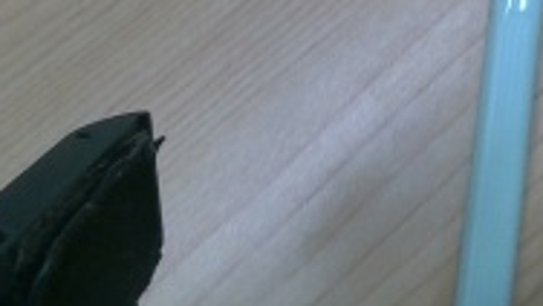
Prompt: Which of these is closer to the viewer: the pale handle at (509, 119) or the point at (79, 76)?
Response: The pale handle at (509, 119) is nearer the lens.

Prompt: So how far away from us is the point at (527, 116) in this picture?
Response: Maybe 14.2 centimetres.

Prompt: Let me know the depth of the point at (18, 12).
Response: I'd estimate 18.9 centimetres.

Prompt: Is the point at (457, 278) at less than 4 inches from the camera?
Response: no

